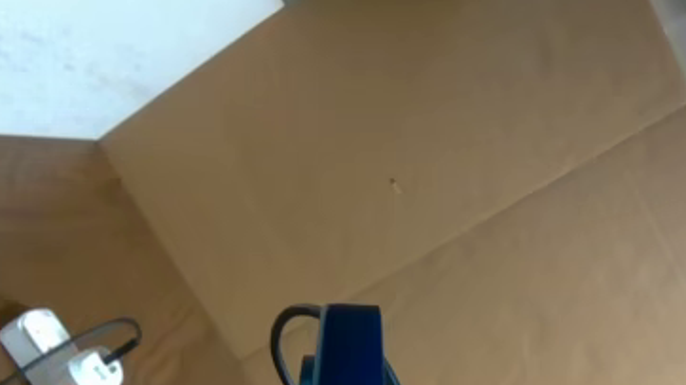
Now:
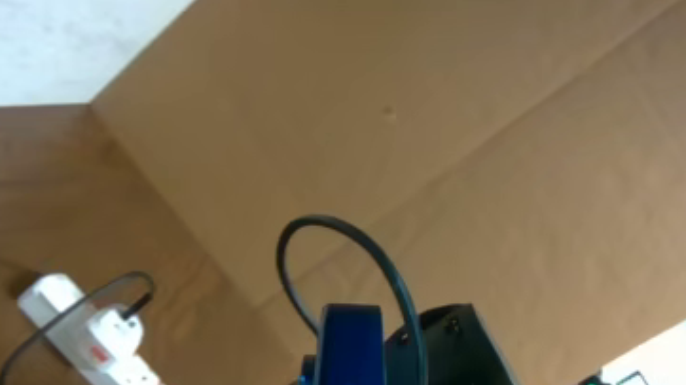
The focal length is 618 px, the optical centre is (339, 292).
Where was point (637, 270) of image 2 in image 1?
[623, 362]
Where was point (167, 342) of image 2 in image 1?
out of view
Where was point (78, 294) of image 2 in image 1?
[63, 336]
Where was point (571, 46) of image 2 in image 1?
[574, 139]
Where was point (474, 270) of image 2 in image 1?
[462, 346]
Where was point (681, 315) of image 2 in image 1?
out of view
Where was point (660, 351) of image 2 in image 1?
out of view
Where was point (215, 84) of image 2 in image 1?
[225, 137]
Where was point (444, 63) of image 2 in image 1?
[450, 142]
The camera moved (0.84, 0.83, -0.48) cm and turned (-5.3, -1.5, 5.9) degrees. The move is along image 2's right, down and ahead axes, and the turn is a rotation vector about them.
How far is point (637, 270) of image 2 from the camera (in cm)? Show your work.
Match in image 1: (623, 362)
Lens distortion: small
Without the rotation = (623, 362) rotated by (5.3, 1.5, -5.9) degrees = (644, 275)
Disparity in x = 644 - 637 = 7 px, too small to triangulate
Depth ~ 91.9 cm
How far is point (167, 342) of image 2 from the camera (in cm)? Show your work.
Match in image 1: out of view, so can't triangulate
Depth ~ 75.3 cm
